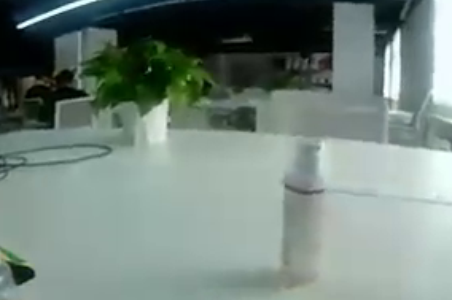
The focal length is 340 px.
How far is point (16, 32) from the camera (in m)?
3.97
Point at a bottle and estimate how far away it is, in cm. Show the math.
Position in the image: (306, 183)
Endpoints: (284, 212), (324, 214)
Size in pixels = sqrt((324 - 284)**2 + (214 - 212)**2) = 40 px
Physical size ~ 3.1 cm
Distance = focal length * physical size / size in pixels = 340 * 3.1 / 40 = 26.4 cm
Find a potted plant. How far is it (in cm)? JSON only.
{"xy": [147, 75], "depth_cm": 82.4}
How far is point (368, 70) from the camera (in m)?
4.78
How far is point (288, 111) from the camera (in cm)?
124.2
